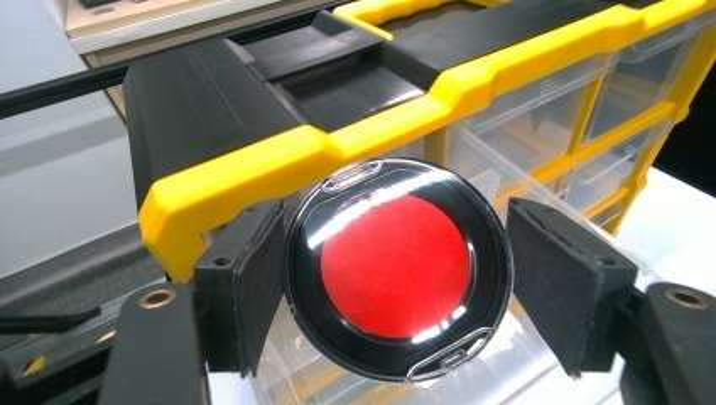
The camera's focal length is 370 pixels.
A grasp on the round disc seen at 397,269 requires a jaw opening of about 5.1 centimeters.
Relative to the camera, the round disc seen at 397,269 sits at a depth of 8.2 centimeters.
